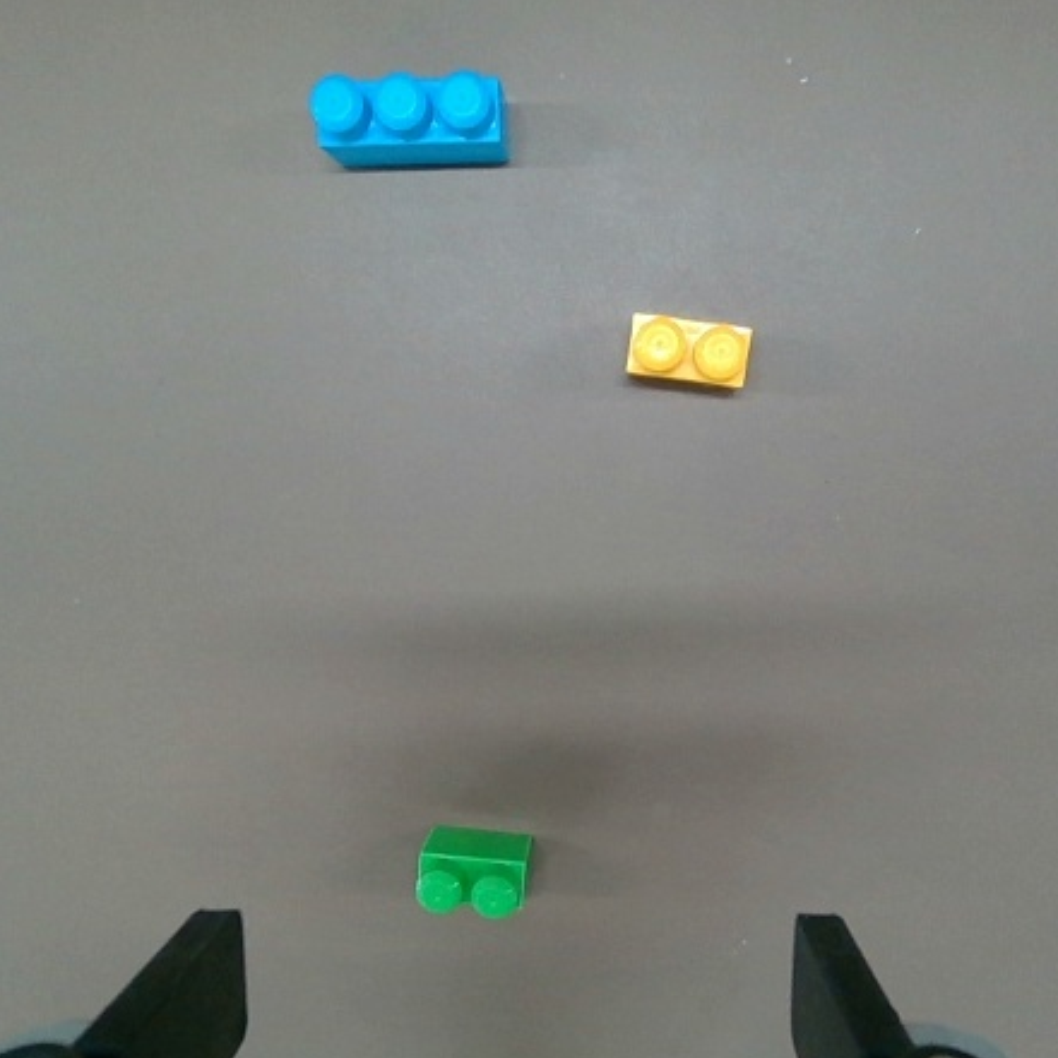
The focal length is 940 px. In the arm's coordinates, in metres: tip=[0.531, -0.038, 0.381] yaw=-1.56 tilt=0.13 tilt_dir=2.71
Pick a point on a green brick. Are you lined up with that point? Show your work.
Green brick: at (482, 866)
Spot straight below the gripper: (601, 553)
Offset right in the image ≈ -0.071 m
Offset up in the image ≈ -0.179 m
Image right, in the arm's axes = (cos(yaw), sin(yaw)) = (cos(-1.56), sin(-1.56)) = (0.011, -1.000)
Image up, in the arm's axes = (-sin(yaw), cos(yaw)) = (1.000, 0.011)
Move = offset right × image right + offset up × image up = -0.071 × (0.011, -1.000) + (-0.179) × (1.000, 0.011) = (-0.180, 0.069) m
New position = tip + move = (0.531, -0.038) + (-0.180, 0.069) = (0.351, 0.031) m
Distance to move = √((-0.180)² + 0.069²) = 0.193 m
Lined up (within 0.02 m)? 0.193 ≥ 0.02, so no
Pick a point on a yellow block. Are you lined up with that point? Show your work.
Yellow block: at (679, 349)
Spot straight below the gripper: (601, 553)
Offset right in the image ≈ 0.043 m
Offset up in the image ≈ 0.113 m
Image right, in the arm's axes = (cos(yaw), sin(yaw)) = (cos(-1.56), sin(-1.56)) = (0.011, -1.000)
Image up, in the arm's axes = (-sin(yaw), cos(yaw)) = (1.000, 0.011)
Move = offset right × image right + offset up × image up = 0.043 × (0.011, -1.000) + 0.113 × (1.000, 0.011) = (0.113, -0.042) m
New position = tip + move = (0.531, -0.038) + (0.113, -0.042) = (0.644, -0.080) m
Distance to move = √(0.113² + (-0.042)²) = 0.121 m
Lined up (within 0.02 m)? 0.121 ≥ 0.02, so no
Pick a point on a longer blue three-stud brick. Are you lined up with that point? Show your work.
Longer blue three-stud brick: at (395, 121)
Spot straight below the gripper: (601, 553)
Offset right in the image ≈ -0.099 m
Offset up in the image ≈ 0.227 m
Image right, in the arm's axes = (cos(yaw), sin(yaw)) = (cos(-1.56), sin(-1.56)) = (0.011, -1.000)
Image up, in the arm's axes = (-sin(yaw), cos(yaw)) = (1.000, 0.011)
Move = offset right × image right + offset up × image up = -0.099 × (0.011, -1.000) + 0.227 × (1.000, 0.011) = (0.226, 0.101) m
New position = tip + move = (0.531, -0.038) + (0.226, 0.101) = (0.757, 0.063) m
Distance to move = √(0.226² + 0.101²) = 0.248 m
Lined up (within 0.02 m)? 0.248 ≥ 0.02, so no
